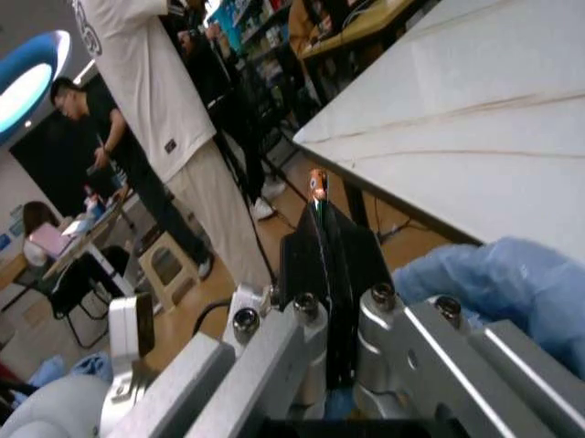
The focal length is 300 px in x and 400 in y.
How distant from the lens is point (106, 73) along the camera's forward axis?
1084 millimetres

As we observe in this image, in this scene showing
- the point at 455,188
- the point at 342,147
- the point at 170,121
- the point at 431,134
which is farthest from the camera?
the point at 170,121

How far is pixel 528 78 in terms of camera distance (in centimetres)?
40.3

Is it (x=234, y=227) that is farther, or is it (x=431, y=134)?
(x=234, y=227)

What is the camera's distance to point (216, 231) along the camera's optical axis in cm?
133.3

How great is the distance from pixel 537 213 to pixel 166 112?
1181mm

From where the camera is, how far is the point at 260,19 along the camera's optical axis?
3094 millimetres

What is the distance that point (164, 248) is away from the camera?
2.315 m

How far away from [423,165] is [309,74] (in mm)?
1903

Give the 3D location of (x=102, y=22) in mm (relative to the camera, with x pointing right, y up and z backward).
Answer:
(-648, 504, -1011)

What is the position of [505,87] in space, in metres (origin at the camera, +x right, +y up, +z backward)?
(0.309, 0.139, -0.420)

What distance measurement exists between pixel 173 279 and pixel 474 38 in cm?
223.2

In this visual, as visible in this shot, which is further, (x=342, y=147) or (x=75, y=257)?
(x=75, y=257)

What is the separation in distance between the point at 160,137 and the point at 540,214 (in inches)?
47.33

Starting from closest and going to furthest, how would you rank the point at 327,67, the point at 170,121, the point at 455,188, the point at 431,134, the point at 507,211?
the point at 507,211
the point at 455,188
the point at 431,134
the point at 170,121
the point at 327,67

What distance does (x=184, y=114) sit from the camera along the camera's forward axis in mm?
1178

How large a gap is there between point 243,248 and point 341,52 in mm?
1038

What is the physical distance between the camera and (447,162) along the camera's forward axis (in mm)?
389

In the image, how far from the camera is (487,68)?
0.482m

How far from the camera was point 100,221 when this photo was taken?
2.132 m

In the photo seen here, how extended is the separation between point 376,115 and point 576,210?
0.412 metres

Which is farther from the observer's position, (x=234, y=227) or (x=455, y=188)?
(x=234, y=227)

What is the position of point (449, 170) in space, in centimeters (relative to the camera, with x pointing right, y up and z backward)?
(20.4, 4.5, -37.7)
